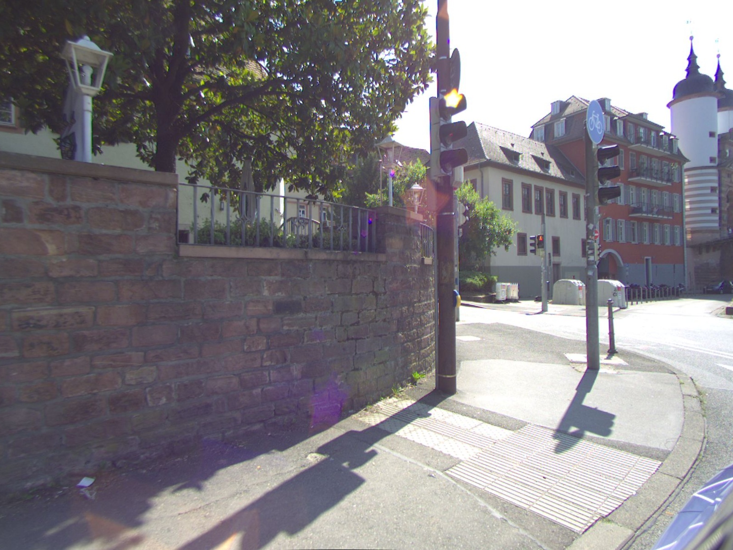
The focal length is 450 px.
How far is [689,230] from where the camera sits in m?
57.2

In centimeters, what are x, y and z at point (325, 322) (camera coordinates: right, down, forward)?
(-38, 43, 421)

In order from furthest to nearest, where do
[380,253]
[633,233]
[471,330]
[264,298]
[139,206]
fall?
1. [633,233]
2. [471,330]
3. [380,253]
4. [264,298]
5. [139,206]

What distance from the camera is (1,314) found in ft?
8.32

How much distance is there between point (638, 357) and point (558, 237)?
116 ft

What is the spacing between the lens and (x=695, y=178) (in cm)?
5895

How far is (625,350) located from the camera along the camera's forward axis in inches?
320

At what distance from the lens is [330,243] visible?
4.46 meters

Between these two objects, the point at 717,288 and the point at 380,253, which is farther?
the point at 717,288

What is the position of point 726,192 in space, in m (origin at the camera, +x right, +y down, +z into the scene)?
(44.70, -9.88, 58.91)

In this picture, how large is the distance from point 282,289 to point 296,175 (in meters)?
5.64

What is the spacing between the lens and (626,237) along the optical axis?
160ft

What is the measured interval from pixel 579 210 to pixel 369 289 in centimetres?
4366

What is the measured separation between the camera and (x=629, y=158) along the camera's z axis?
49.1 meters

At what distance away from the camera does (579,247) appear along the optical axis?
1678 inches

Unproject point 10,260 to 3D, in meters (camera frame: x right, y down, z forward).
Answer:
(-2.10, -0.08, 2.57)

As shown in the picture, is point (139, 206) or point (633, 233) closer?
point (139, 206)

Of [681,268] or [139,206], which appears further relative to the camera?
[681,268]

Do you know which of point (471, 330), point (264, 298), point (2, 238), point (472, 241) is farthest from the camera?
point (472, 241)

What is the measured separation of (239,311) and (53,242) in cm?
136

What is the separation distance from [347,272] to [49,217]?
2.47 meters

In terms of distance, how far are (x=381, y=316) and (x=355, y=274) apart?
0.60 metres

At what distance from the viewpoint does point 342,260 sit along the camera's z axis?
4369 millimetres
